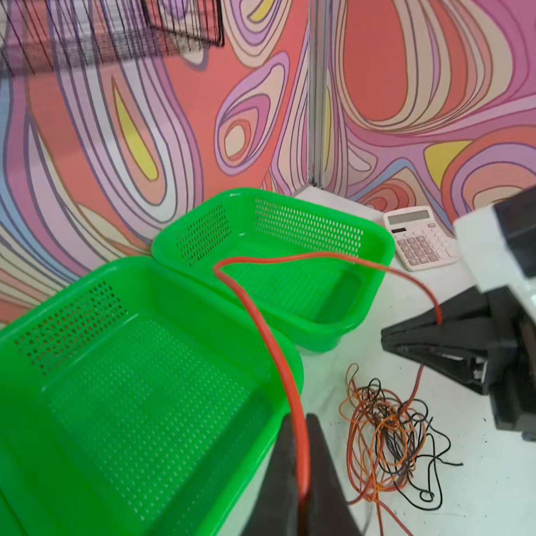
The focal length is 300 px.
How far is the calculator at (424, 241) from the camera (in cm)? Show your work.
Physical span ≈ 14.7 cm
Opposite edges: (409, 207), (435, 267)
Span in the image = √((435 − 409)² + (267 − 207)²) = 65 px
Depth = focal length × physical span ÷ span in the image = 300 × 14.7 ÷ 65 = 67.8 cm
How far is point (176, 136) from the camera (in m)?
0.530
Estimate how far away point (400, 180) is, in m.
0.748
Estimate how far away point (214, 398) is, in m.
0.419
